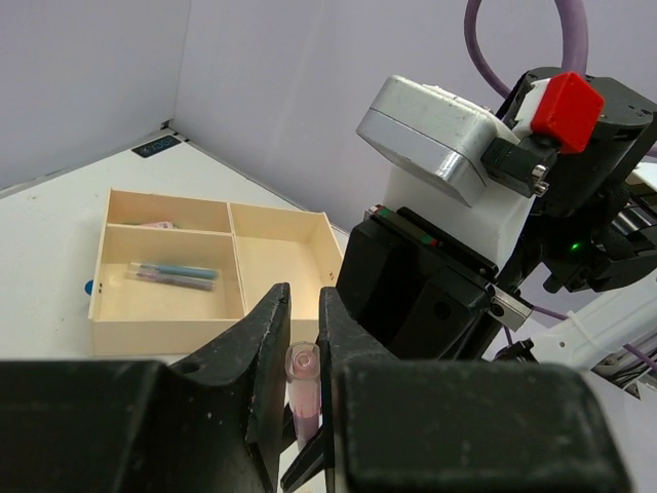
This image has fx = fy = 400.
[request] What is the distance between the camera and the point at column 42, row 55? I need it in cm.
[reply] 55.0
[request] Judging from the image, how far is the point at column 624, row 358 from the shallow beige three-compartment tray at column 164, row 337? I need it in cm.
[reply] 79.6
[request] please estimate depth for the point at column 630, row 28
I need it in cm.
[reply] 53.5
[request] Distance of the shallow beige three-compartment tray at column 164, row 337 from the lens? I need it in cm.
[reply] 45.8
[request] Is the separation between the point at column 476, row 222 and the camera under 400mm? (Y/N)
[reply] Y
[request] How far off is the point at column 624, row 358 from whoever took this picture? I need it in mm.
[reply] 736
